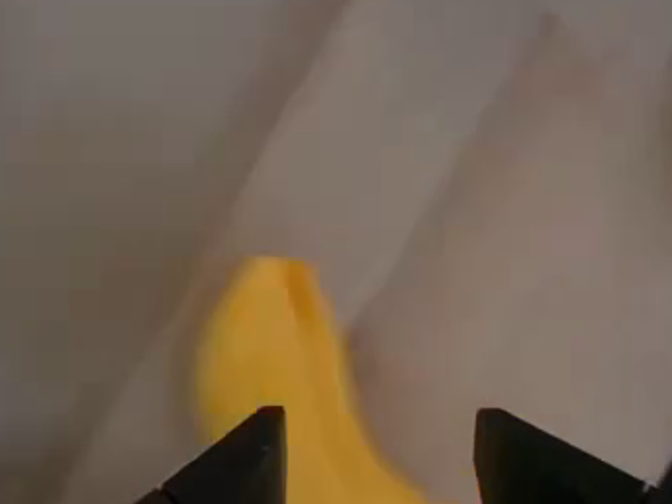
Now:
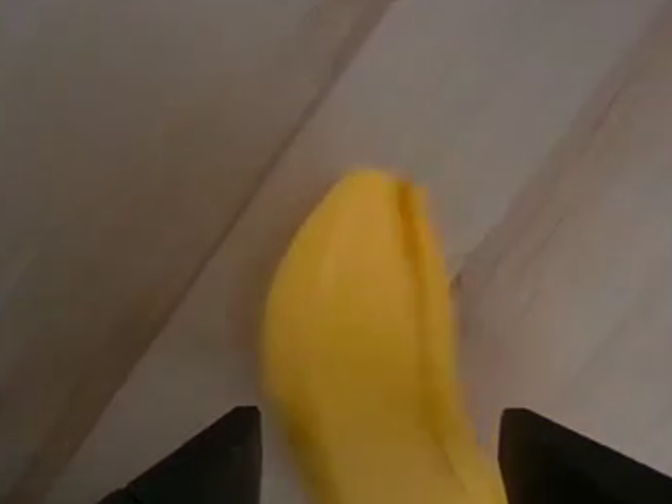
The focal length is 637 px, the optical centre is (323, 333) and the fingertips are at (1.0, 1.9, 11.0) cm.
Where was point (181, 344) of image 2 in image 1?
[132, 411]
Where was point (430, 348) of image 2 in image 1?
[328, 399]
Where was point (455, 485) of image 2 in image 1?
[367, 500]
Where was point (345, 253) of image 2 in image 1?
[252, 329]
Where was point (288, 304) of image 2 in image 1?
[211, 373]
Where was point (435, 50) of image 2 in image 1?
[316, 157]
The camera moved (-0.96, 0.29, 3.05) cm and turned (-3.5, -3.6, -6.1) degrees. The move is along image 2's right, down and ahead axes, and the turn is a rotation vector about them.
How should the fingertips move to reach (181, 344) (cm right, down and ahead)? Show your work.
Match in image 1: (132, 411)
Lens distortion: small, but the shift is too small to rely on once the turn is undone
Depth by eye: about 12.3 cm
Right of the camera = (x - centre x) * depth / focal length = (181 - 323) * 12.3 / 637 = -2.7 cm
Down from the camera = (y - centre y) * depth / focal length = (344 - 333) * 12.3 / 637 = 0.2 cm
From the fingertips = (right, down, depth) - fingertips = (-2.7, 0.2, 12.3) - (1.0, 1.9, 11.0) = (-3.7, -1.7, 1.3) cm
Is that point where the fingertips would close? no
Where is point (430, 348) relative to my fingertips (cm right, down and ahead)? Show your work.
Match in image 1: (328, 399)
Lens distortion: small
Corrected for the turn = (328, 399) rotated by (3.5, 3.6, 6.1) degrees = (363, 362)
Parallax in x = 363 - 430 = -67 px
Pixels from centre = 363 - 323 = 40 px
Depth = (focal length * move right - pixels from centre * move ahead) / parallax = (637 * (-0.96) - 40 * 3.05) / (-67) = (-611.52 - 122) / (-67) = -733.52 / (-67) = 10.9 cm
Right of the camera = (x - centre x) * depth / focal length = (430 - 323) * 10.9 / 637 = 1.8 cm
Down from the camera = (y - centre y) * depth / focal length = (348 - 333) * 10.9 / 637 = 0.3 cm
From the fingertips = (right, down, depth) - fingertips = (1.8, 0.3, 10.9) - (1.0, 1.9, 11.0) = (0.8, -1.6, -0.1) cm
Is that point where the fingertips would close? maybe
